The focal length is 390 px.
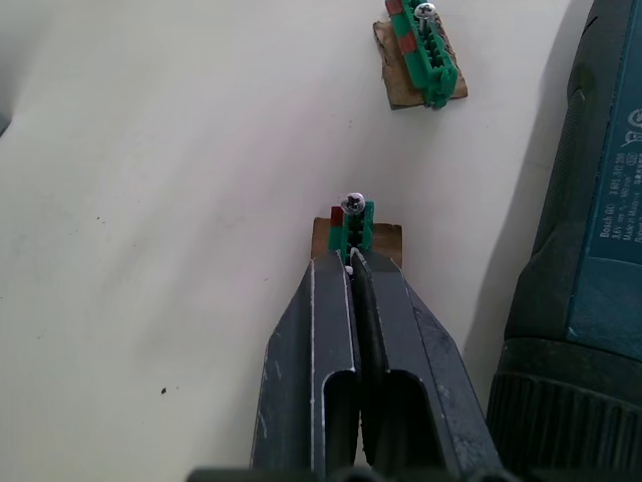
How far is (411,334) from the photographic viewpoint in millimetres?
66

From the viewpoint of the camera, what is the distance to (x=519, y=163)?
0.120 metres

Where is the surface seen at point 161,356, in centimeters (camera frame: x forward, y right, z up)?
(11.2, -4.6, -3.4)

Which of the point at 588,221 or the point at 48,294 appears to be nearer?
the point at 588,221

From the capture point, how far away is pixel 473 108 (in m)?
0.129

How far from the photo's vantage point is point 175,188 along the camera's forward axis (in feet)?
0.435

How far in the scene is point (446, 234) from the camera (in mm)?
116

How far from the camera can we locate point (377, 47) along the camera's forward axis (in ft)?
0.473

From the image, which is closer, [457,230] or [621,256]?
[621,256]

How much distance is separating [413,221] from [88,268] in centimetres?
10.4

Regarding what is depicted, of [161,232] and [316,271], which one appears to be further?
[161,232]

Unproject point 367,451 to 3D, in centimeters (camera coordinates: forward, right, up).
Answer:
(6.6, 0.8, -3.6)

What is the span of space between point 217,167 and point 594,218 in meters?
0.109

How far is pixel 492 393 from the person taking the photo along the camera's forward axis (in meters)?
0.089

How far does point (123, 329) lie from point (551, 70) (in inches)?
6.28

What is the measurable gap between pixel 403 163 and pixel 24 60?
166 millimetres

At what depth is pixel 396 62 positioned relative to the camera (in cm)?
13.9

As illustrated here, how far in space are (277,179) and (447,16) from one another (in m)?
0.089

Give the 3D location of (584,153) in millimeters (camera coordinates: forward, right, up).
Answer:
(98, 67, 22)

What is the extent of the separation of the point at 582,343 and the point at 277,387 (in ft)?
0.202

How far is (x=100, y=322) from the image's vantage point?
119mm
